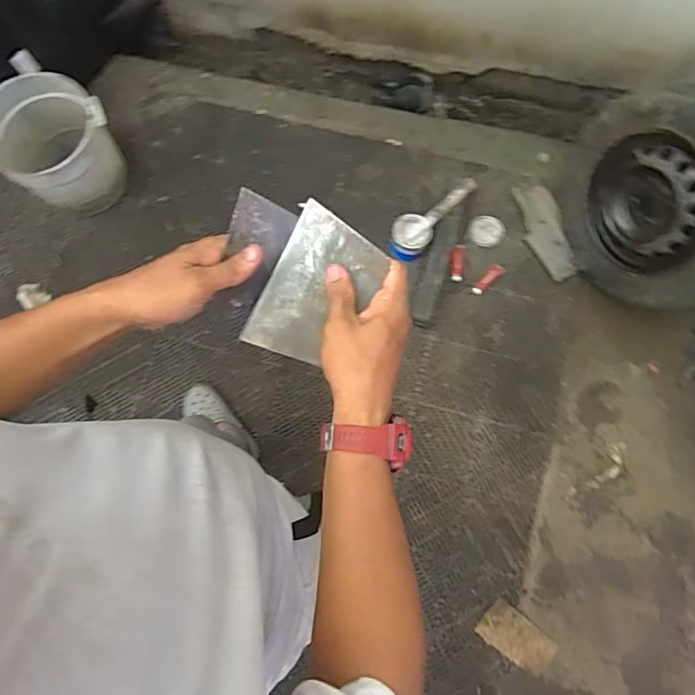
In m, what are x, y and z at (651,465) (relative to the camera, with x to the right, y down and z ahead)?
(0.889, 0.346, 1.513)

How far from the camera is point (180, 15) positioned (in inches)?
72.94

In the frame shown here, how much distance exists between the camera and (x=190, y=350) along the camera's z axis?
160.7 cm

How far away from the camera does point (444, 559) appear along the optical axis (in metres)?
1.45

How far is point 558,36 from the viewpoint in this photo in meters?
1.59

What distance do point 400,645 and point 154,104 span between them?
1.83 metres

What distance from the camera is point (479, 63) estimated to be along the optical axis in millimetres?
1751

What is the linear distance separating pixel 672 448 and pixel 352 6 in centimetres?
167.8

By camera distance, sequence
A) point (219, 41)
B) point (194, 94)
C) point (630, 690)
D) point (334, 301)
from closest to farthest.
point (334, 301) → point (630, 690) → point (194, 94) → point (219, 41)

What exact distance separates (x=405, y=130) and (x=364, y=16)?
0.38 meters

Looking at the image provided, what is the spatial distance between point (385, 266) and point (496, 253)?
4.191ft

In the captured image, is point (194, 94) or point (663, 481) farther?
point (194, 94)

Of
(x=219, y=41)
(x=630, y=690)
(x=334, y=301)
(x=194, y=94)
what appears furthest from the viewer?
(x=219, y=41)

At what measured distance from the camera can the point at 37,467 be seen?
334 millimetres

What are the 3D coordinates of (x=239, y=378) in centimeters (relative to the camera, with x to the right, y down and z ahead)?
(-32.8, 9.6, 159.0)

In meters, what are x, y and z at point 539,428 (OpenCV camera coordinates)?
(0.568, 0.239, 1.532)

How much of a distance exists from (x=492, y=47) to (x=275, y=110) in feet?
2.42

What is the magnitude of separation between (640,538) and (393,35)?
173.0 centimetres

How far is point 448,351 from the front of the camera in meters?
1.58

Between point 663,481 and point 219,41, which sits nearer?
point 663,481

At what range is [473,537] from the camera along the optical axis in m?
1.46

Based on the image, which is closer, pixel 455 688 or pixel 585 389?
pixel 455 688

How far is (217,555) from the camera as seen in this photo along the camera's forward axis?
0.35m
